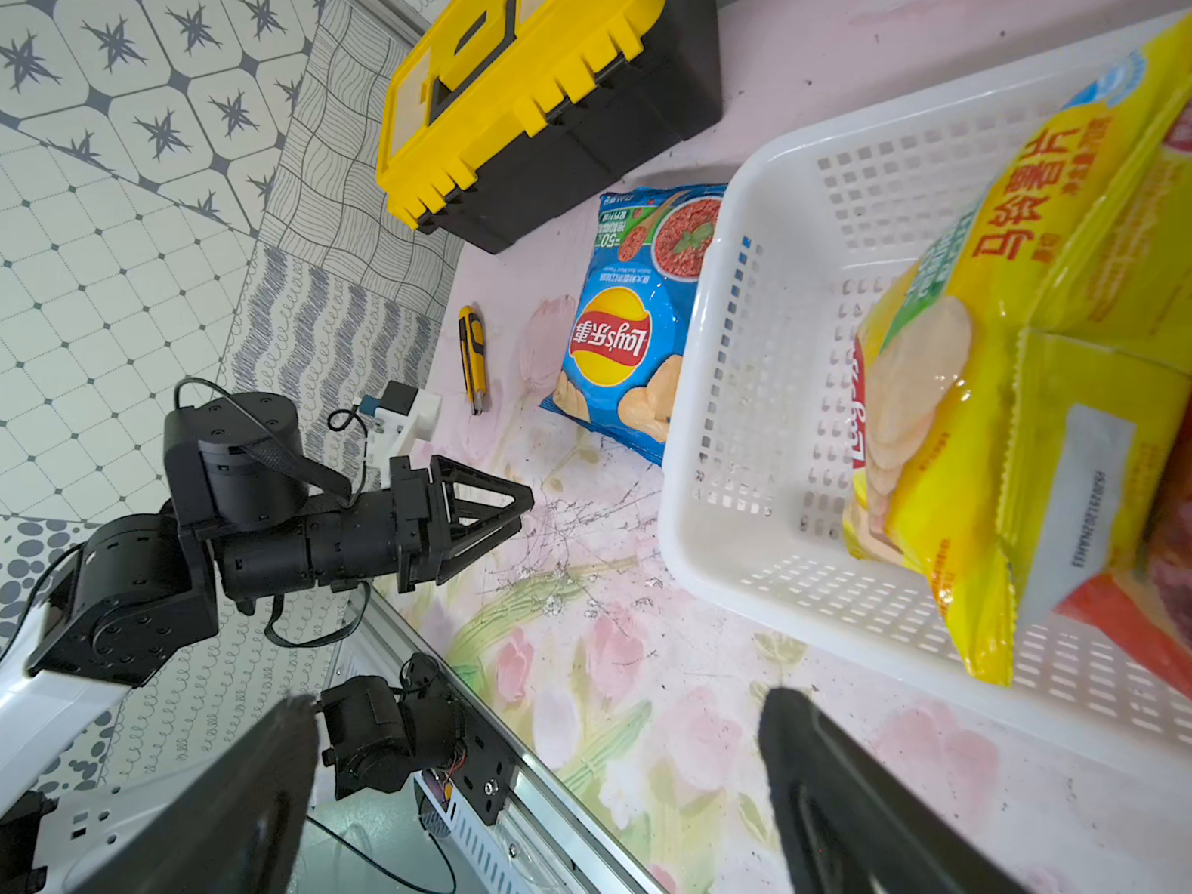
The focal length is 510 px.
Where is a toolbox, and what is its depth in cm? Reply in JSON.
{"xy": [548, 87], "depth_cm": 42.1}
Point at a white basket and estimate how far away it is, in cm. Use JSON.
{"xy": [844, 197], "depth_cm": 32.2}
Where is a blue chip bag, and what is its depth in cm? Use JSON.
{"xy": [658, 225], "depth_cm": 40.9}
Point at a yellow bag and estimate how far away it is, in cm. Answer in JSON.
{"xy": [1031, 344], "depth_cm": 14.5}
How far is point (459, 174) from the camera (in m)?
0.519
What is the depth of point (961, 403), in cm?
15.3
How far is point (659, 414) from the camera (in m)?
0.396
